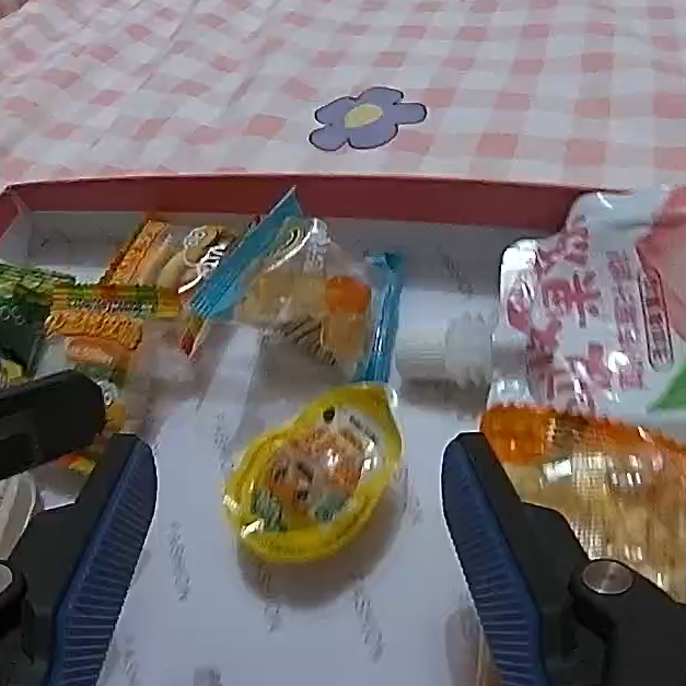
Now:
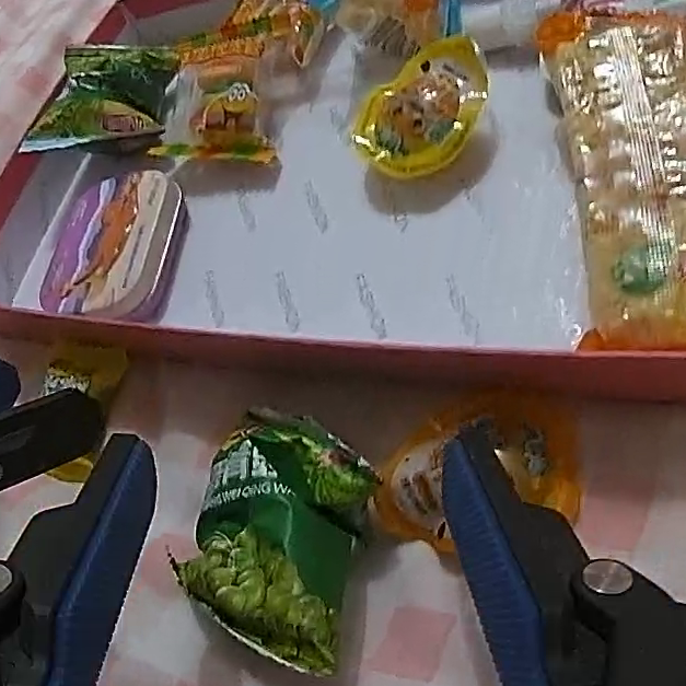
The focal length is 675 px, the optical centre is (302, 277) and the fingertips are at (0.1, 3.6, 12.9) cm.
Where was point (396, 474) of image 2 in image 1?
out of view
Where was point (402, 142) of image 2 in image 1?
[280, 515]
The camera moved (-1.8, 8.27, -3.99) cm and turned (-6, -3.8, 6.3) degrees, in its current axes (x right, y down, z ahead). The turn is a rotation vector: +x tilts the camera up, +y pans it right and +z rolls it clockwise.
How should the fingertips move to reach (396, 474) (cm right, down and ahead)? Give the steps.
Match in image 1: out of view, so can't triangulate
Estimated depth ≈ 14.5 cm
Right of the camera ≈ 2.1 cm
Down from the camera ≈ 4.4 cm
From the fingertips = (right, down, depth) - fingertips = (2.1, 4.4, 14.5) - (0.1, 3.6, 12.9) = (2.0, 0.8, 1.6) cm
Between the fingers? maybe
